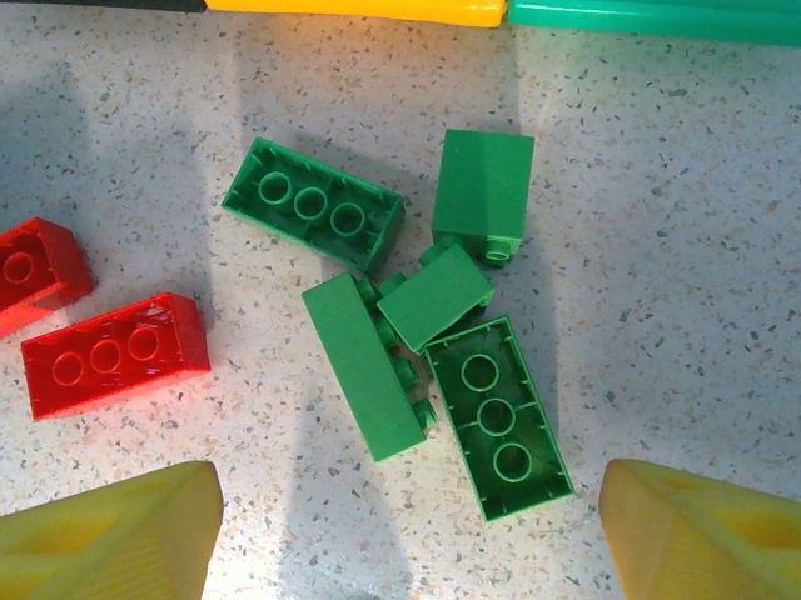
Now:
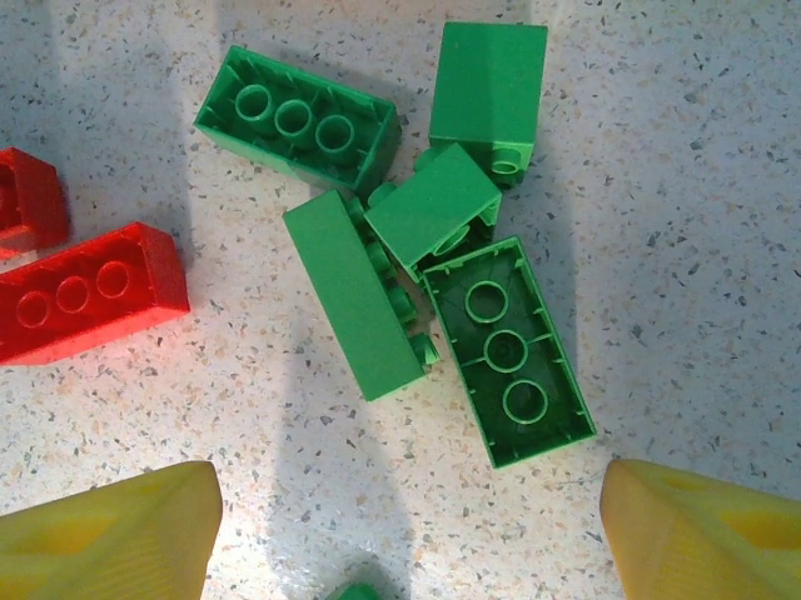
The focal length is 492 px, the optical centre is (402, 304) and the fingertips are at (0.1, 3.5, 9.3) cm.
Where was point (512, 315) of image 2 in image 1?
[502, 384]
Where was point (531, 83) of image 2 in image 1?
[520, 185]
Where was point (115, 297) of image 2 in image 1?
[146, 360]
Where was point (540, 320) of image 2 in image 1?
[526, 390]
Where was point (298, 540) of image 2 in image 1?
[306, 583]
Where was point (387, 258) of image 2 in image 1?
[394, 335]
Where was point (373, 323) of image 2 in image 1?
[380, 390]
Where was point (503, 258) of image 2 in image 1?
[495, 330]
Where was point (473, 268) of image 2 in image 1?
[468, 340]
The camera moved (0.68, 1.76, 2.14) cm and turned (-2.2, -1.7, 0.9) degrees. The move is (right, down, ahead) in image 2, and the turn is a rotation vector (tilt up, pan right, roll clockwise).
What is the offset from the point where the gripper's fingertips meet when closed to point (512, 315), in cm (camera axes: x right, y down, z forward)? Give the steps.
In image 1: (502, 384)
Lens distortion: small
Corrected for the turn = (502, 384) rotated by (2.2, 1.7, -0.9) degrees = (518, 363)
Shift in y = 363 - 315 = 48 px
Pixels from centre = 363 - 304 = 59 px
Depth = (focal length * move down - pixels from centre * move ahead) / shift = (492 * 1.76 - 59 * 2.14) / 48 = (865.92 - 126.26) / 48 = 739.66 / 48 = 15.4 cm
Right of the camera = (x - centre x) * depth / focal length = (512 - 402) * 15.4 / 492 = 3.4 cm
Down from the camera = (y - centre y) * depth / focal length = (315 - 304) * 15.4 / 492 = 0.3 cm
Offset = (right, down, depth) - fingertips = (3.4, 0.3, 15.4) - (0.1, 3.5, 9.3) = (3.3, -3.2, 6.1) cm
Would the fingertips close on that exact spot? no
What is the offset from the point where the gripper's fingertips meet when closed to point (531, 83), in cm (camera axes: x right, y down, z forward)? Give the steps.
In image 1: (520, 185)
Lens distortion: small
Corrected for the turn = (520, 185) rotated by (2.2, 1.7, -0.9) degrees = (535, 162)
Shift in y = 162 - 83 = 79 px
Pixels from centre = 162 - 304 = -142 px
Depth = (focal length * move down - pixels from centre * move ahead) / shift = (492 * 1.76 - (-142) * 2.14) / 79 = (865.92 - (-303.88)) / 79 = 1169.8 / 79 = 14.8 cm
Right of the camera: about 3.9 cm
Down from the camera: about -6.8 cm
Offset = (right, down, depth) - fingertips = (3.9, -6.8, 14.8) - (0.1, 3.5, 9.3) = (3.8, -10.3, 5.5) cm
Would the fingertips close on that exact spot? no
